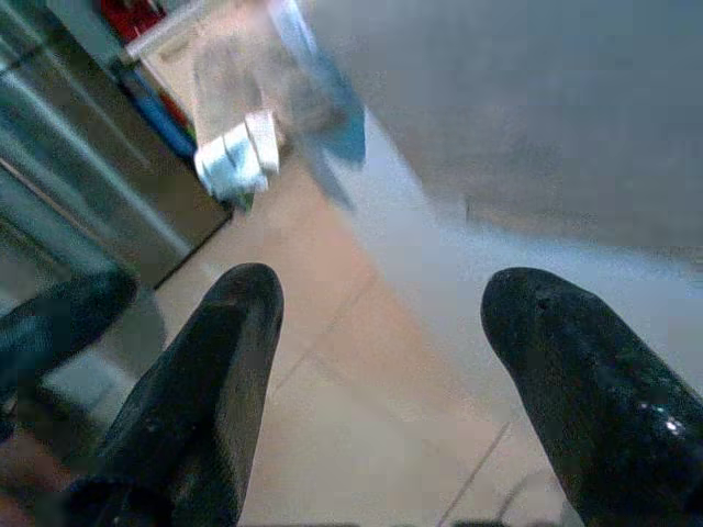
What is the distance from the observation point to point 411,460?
2.773 feet

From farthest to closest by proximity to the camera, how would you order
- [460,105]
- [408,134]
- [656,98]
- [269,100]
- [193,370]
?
[269,100] > [408,134] > [460,105] > [656,98] > [193,370]

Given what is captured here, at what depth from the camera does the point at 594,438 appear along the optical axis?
0.213 feet

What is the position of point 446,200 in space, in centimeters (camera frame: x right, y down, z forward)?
(7.4, -4.5, 34.4)

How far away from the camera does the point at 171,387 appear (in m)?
0.06

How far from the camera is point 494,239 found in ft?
1.11

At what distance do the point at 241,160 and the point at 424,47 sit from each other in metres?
0.32

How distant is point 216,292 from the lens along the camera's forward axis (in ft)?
0.28

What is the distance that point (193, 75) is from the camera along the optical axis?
1.526ft

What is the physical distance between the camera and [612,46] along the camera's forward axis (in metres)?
0.16

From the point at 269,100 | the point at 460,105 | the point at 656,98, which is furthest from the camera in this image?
the point at 269,100

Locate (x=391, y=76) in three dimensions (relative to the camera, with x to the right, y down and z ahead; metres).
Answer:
(0.025, -0.110, 0.268)

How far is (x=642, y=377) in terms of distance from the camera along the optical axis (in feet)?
0.20

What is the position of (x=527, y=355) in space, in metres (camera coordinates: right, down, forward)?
(0.034, 0.019, 0.085)

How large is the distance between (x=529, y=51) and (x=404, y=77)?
87mm

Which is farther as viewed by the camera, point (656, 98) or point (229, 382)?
point (656, 98)

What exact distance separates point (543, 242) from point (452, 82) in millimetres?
126

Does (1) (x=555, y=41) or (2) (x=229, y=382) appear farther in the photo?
(1) (x=555, y=41)

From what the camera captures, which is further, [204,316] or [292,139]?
[292,139]

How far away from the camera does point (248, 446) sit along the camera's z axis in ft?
0.25

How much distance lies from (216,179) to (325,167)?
0.13 meters

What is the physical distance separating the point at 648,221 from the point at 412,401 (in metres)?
0.77

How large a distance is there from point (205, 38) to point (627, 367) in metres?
0.44
